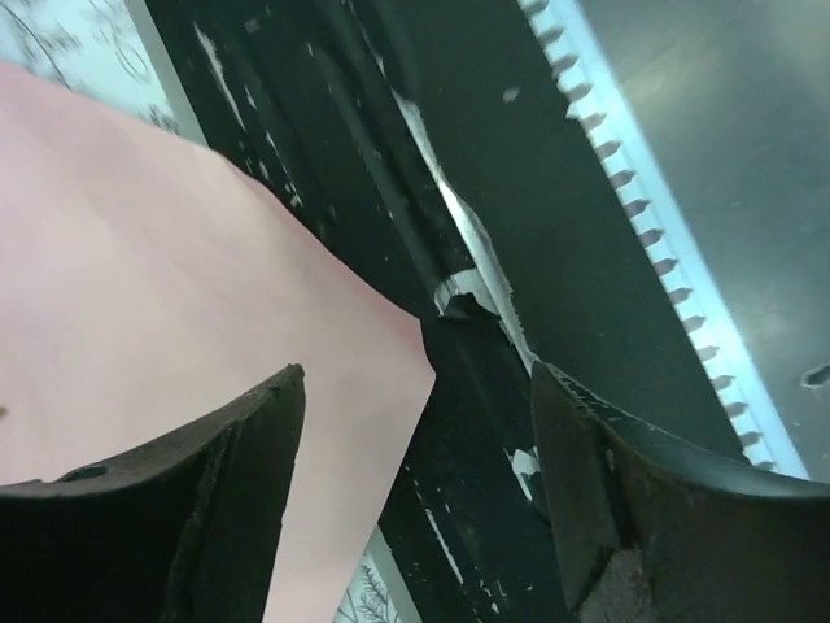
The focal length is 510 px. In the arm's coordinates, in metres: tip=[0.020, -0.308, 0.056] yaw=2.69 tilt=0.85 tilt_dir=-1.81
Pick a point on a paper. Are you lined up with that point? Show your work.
Paper: at (162, 284)
Spot straight below the gripper: (442, 361)
Error right in the image ≈ -0.118 m
Error up in the image ≈ 0.030 m
Image right, in the arm's axes = (cos(yaw), sin(yaw)) = (cos(2.69), sin(2.69)) = (-0.900, 0.436)
Image up, in the arm's axes = (-sin(yaw), cos(yaw)) = (-0.436, -0.900)
Move = error right × image right + error up × image up = -0.118 × (-0.900, 0.436) + 0.030 × (-0.436, -0.900) = (0.093, -0.078) m
Goal = tip + move = (0.020, -0.308) + (0.093, -0.078) = (0.113, -0.386) m
Distance to move = √(0.093² + (-0.078)²) = 0.121 m
Lined up (within 0.02 m)? 0.121 ≥ 0.02, so no
